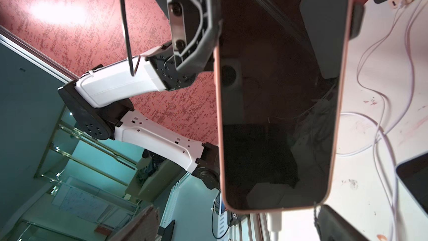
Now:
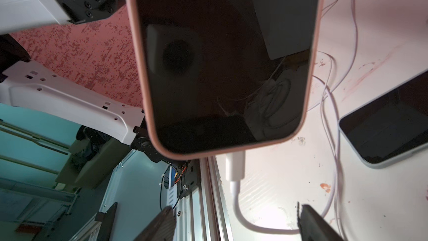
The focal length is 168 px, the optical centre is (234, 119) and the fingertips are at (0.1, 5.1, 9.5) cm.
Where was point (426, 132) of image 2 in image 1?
out of view
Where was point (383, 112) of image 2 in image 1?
out of view
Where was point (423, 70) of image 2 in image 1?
out of view
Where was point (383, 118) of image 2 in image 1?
out of view
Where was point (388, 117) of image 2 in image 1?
out of view
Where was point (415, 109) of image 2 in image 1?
out of view
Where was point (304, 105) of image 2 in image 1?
[329, 173]
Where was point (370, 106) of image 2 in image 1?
out of view
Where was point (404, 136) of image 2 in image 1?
out of view
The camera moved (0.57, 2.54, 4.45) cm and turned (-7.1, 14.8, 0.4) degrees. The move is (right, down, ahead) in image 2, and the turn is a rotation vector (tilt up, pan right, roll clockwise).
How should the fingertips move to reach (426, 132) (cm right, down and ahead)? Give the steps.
Match in image 1: out of view, so can't triangulate
Estimated depth ≈ 17.0 cm
Right of the camera ≈ 19.6 cm
Down from the camera ≈ 1.2 cm
From the fingertips = (right, down, depth) - fingertips = (19.6, 1.2, 17.0) - (0.1, 5.1, 9.5) = (19.5, -3.9, 7.5) cm
Would the fingertips close on that exact spot? no
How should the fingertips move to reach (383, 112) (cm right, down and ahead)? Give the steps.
Match in image 1: out of view, so can't triangulate
Estimated depth ≈ 20.4 cm
Right of the camera ≈ 18.3 cm
Down from the camera ≈ -0.9 cm
From the fingertips = (right, down, depth) - fingertips = (18.3, -0.9, 20.4) - (0.1, 5.1, 9.5) = (18.2, -6.0, 10.9) cm
Would the fingertips close on that exact spot? no
